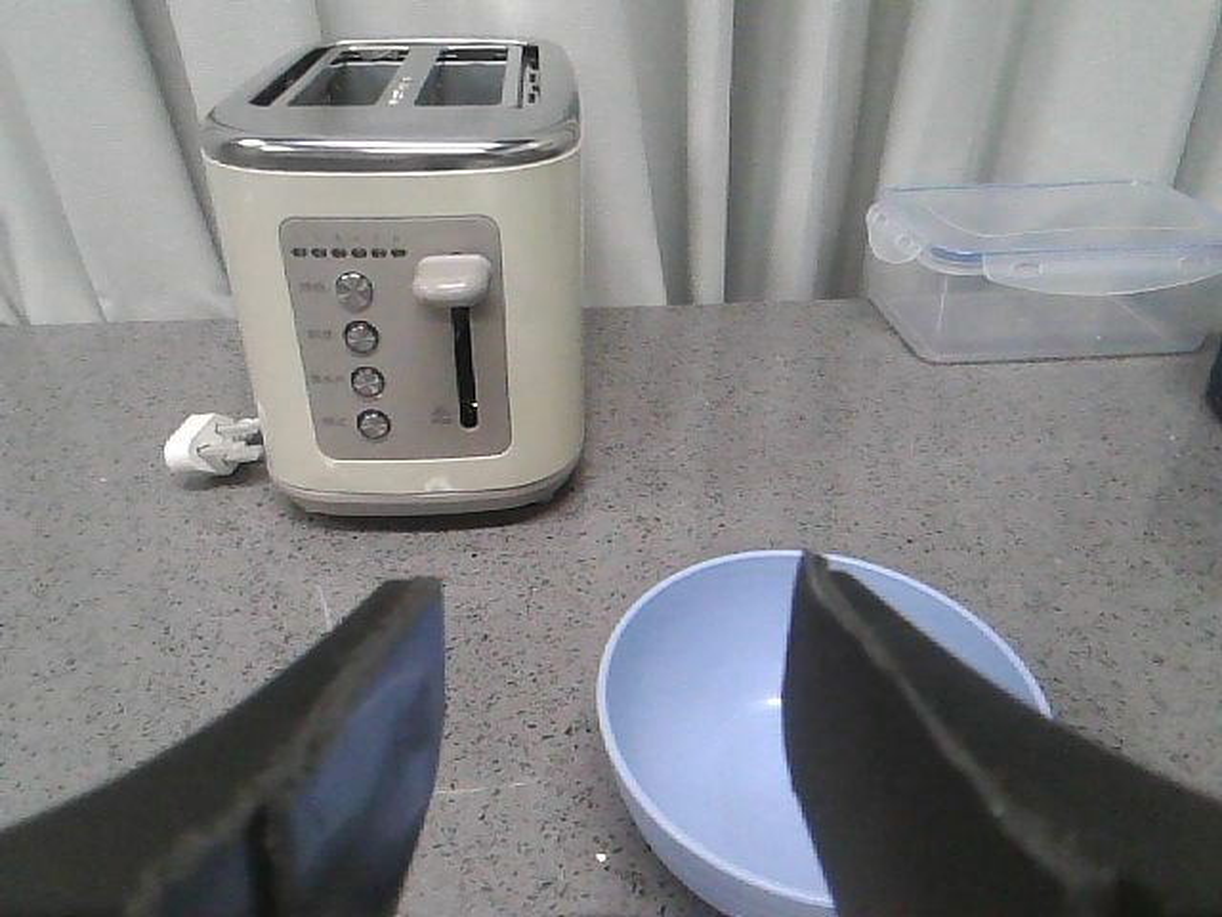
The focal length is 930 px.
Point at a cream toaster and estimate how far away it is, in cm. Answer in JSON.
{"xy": [396, 180], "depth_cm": 34.8}
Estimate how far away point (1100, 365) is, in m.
0.587
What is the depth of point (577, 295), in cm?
40.9
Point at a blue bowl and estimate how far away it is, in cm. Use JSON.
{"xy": [694, 660], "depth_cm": 33.3}
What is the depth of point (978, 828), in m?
0.071
